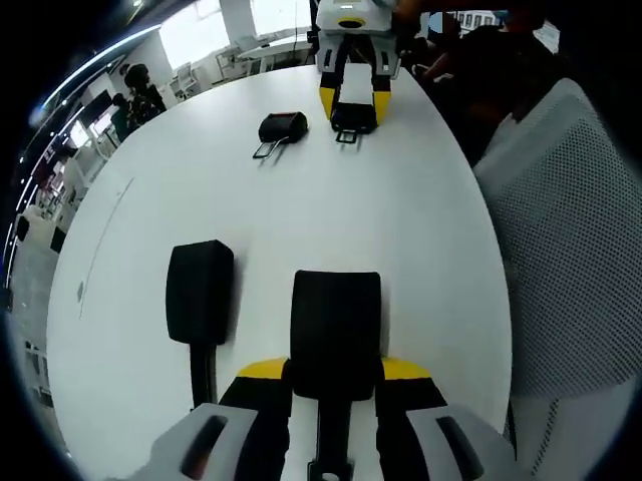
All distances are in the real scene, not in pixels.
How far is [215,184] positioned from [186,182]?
58 mm

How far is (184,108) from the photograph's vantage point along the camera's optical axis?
0.390m

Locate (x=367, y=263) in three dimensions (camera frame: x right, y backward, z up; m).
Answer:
(0.025, -0.149, -0.005)

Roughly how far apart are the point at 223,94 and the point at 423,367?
0.636 metres

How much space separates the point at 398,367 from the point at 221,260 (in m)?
0.129

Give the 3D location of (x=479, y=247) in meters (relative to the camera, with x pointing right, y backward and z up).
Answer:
(0.124, -0.146, 0.008)

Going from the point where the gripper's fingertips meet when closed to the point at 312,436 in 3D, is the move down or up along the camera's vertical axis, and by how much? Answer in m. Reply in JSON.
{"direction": "down", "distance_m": 0.057}

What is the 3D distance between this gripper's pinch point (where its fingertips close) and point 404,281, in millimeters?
68

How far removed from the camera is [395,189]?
0.176 metres

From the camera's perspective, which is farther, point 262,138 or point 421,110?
point 421,110

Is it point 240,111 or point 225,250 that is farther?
point 240,111

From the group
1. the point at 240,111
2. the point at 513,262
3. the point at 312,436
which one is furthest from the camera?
the point at 240,111

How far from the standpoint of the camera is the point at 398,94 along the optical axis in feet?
0.895

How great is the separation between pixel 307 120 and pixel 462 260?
0.247 m

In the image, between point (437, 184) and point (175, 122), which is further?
point (175, 122)

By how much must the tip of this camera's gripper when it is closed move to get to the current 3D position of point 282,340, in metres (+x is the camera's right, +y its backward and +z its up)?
(-0.036, -0.014, 0.003)

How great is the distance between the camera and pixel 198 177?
211 millimetres

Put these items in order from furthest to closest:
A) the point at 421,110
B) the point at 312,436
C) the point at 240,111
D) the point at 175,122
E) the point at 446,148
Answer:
the point at 175,122 > the point at 240,111 > the point at 421,110 > the point at 446,148 > the point at 312,436

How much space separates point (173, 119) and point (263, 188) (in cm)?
50.6

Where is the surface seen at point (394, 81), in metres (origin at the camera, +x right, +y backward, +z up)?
(0.128, -0.309, 0.357)

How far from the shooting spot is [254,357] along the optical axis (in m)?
0.125

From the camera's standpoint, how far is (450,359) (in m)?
0.114

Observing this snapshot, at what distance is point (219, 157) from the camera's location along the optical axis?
223mm

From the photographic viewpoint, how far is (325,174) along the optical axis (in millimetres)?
189

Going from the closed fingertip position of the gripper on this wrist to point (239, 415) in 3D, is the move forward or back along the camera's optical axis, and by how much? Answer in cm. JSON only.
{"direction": "back", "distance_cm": 6.3}

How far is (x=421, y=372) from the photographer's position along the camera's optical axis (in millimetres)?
80

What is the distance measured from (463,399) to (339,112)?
0.303 meters
